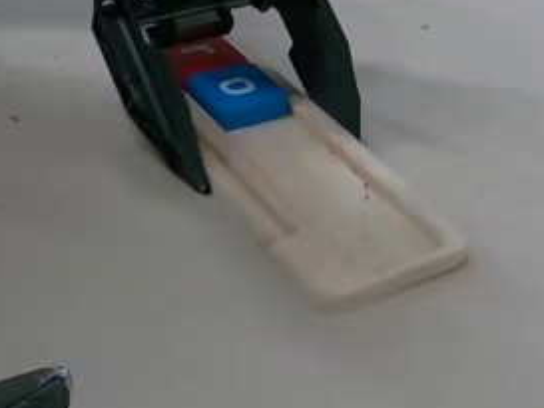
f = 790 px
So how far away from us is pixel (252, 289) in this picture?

From the viewpoint of this photo, pixel (252, 289) is 0.235 metres away.

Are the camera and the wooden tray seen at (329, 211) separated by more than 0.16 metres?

yep

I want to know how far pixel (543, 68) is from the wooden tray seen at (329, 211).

The distance of pixel (543, 68) from the wooden tray seen at (329, 211) is about 0.169 metres.

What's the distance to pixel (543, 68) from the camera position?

Seen from the camera, pixel (543, 68) lies at a depth of 0.382 metres.

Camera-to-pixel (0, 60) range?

The distance from the camera to pixel (0, 60) is 0.339 metres.

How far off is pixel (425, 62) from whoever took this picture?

Relative to the camera, pixel (425, 62) sits at a depth of 0.371 metres.

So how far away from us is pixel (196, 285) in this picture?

From the lens, pixel (196, 285) is about 0.234 metres away.

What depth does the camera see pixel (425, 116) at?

The depth at pixel (425, 116) is 0.330 metres.

